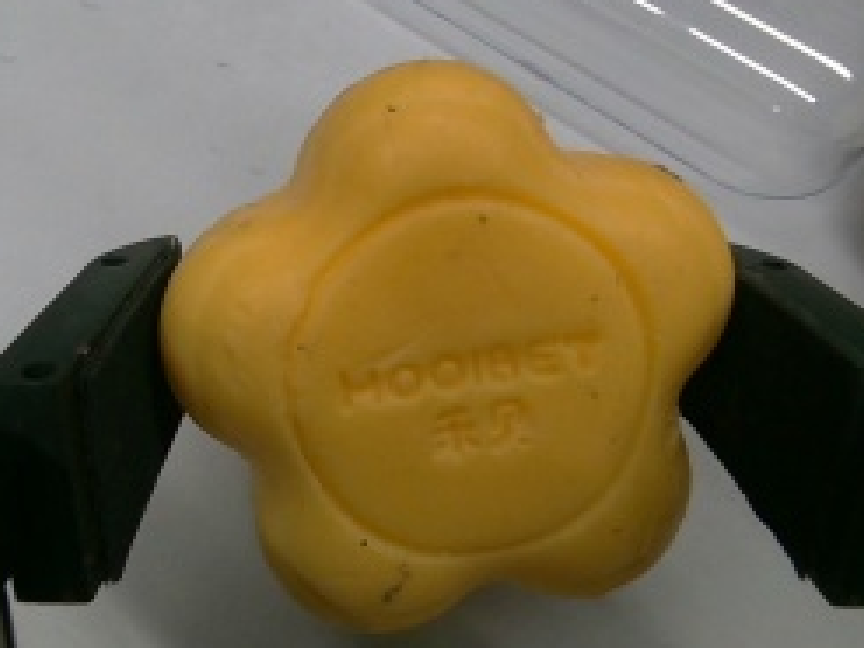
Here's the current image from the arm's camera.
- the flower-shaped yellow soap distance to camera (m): 0.071
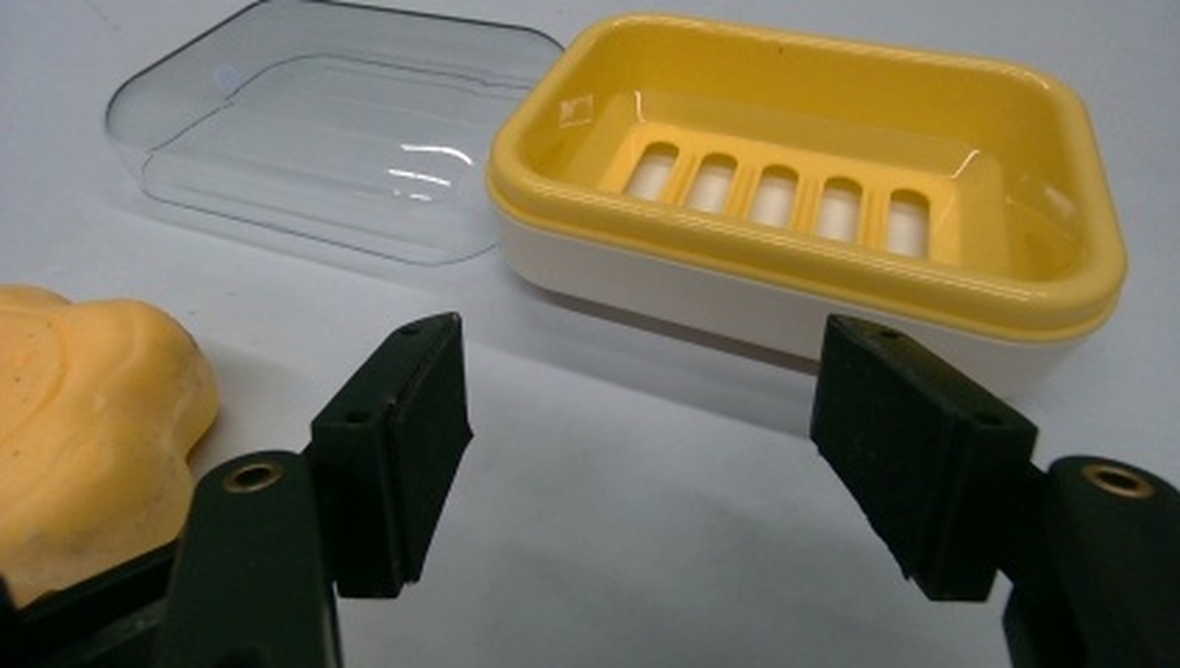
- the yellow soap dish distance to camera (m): 0.171
